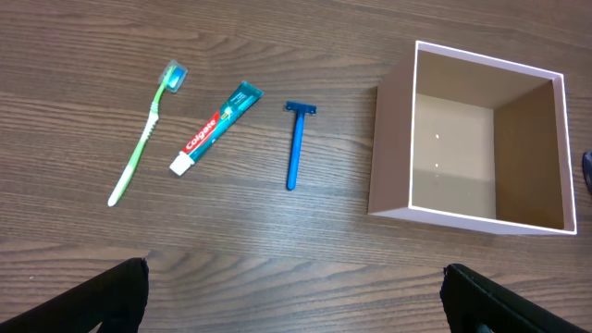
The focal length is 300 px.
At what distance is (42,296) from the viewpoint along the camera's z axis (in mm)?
308

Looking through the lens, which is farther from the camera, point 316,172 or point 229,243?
point 316,172

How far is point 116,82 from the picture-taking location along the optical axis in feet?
1.209

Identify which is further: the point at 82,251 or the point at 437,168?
the point at 437,168

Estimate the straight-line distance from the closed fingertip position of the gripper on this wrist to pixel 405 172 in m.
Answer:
0.230

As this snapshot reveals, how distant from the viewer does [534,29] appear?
1.620 feet

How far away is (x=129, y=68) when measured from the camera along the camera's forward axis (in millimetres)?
375

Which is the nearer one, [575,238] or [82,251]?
[82,251]

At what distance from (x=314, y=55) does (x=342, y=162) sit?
156 mm

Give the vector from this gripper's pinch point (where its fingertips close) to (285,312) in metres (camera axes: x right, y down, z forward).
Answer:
(-0.012, 0.131, 0.245)

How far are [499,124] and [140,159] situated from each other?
486mm

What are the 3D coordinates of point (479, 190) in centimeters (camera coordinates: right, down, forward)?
(25.2, 3.1, 41.2)

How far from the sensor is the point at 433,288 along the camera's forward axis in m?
0.373

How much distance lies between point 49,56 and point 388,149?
1.393ft

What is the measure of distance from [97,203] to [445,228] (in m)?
0.426

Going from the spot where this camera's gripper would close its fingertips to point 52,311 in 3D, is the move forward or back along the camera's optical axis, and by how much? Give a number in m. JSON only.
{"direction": "back", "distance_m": 0.034}

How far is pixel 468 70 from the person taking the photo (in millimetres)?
361

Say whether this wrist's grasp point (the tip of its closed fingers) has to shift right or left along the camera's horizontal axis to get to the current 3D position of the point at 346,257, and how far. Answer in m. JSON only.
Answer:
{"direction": "right", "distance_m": 0.061}

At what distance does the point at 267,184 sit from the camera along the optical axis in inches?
14.54

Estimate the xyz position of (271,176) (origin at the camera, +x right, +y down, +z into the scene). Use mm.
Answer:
(-32, 11, 372)

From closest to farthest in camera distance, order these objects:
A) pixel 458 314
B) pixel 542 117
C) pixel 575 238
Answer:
1. pixel 458 314
2. pixel 542 117
3. pixel 575 238

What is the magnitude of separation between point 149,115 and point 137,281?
311 mm

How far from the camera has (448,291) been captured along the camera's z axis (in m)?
0.092

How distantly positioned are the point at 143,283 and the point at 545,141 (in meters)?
0.431

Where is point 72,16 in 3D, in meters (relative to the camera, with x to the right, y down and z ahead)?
(-0.287, -0.193, 0.379)

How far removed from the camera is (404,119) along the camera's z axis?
1.050 feet

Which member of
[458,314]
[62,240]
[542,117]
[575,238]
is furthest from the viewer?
[575,238]
